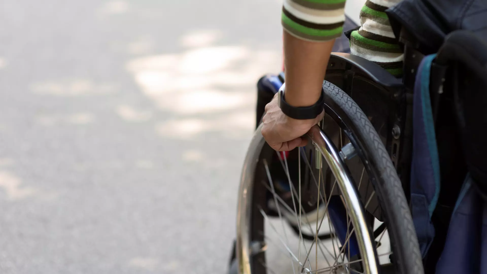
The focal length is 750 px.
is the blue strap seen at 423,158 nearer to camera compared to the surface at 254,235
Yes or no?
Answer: Yes.
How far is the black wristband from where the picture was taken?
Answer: Around 41.4 in.
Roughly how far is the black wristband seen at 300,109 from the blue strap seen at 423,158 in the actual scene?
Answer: Around 7.1 in.
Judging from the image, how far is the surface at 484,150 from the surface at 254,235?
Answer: Around 23.5 in.
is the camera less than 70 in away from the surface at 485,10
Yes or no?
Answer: Yes.
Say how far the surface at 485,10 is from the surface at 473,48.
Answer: Around 3.1 in.
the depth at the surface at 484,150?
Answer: Around 37.4 in.
